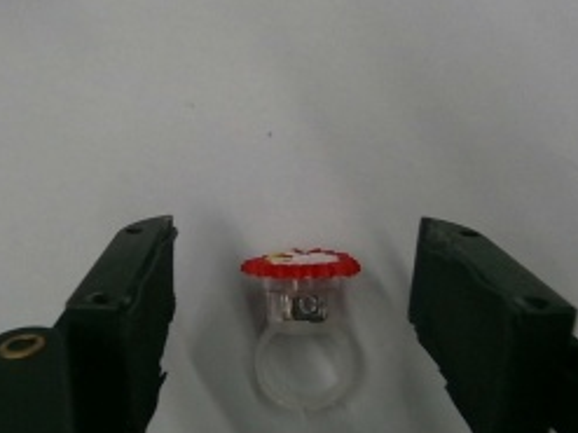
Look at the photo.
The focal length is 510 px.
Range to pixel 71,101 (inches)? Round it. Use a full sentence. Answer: From the viewpoint of this photo, pixel 71,101 is 5 in away.
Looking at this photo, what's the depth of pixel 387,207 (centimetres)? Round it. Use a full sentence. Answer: The z-distance from the camera to pixel 387,207 is 12 cm.
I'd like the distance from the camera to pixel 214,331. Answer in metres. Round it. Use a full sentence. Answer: The distance between the lens and pixel 214,331 is 0.11 m.
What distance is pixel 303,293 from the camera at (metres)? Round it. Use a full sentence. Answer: From where the picture was taken, pixel 303,293 is about 0.10 m away.
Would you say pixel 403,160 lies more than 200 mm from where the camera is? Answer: No.
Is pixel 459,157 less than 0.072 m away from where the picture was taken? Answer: No.
